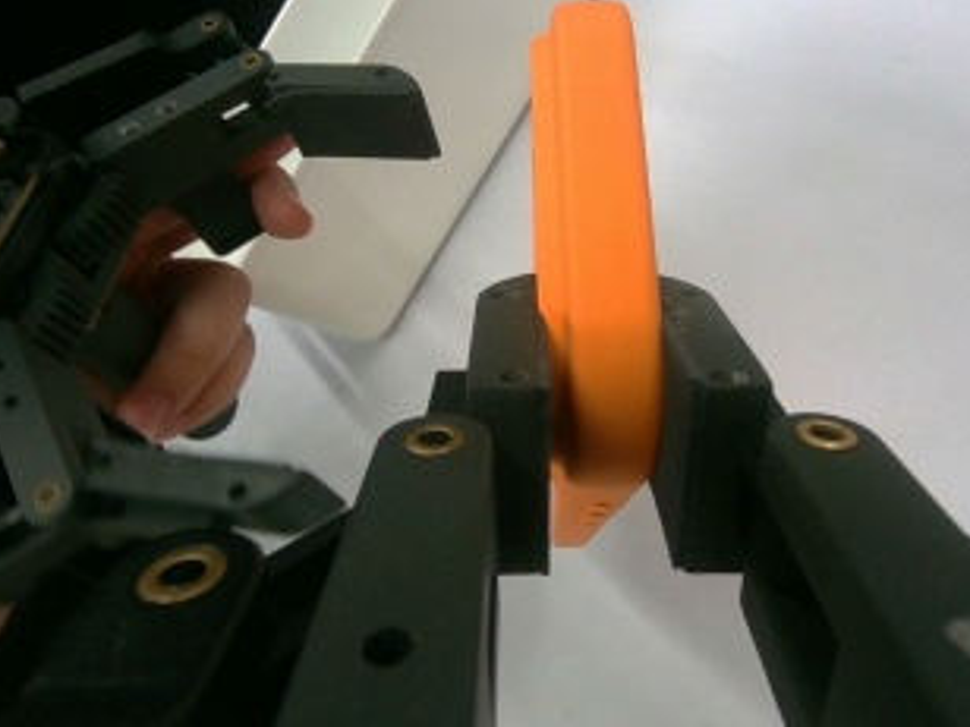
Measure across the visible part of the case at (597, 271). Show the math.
True size ≈ 1.8 cm
Endpoints: (537, 275), (657, 269)
Apparent size = sqrt((657 - 537)^2 + (275 - 269)^2) = 120 px
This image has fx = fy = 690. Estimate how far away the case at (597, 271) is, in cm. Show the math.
Depth = focal length * true size / apparent size = 690 * 1.8 / 120 = 10.3 cm
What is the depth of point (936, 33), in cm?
23.6
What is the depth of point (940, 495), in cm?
19.4
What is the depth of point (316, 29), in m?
0.40
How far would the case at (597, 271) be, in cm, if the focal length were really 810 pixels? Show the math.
Depth = focal length * true size / apparent size = 810 * 1.8 / 120 = 12.2 cm
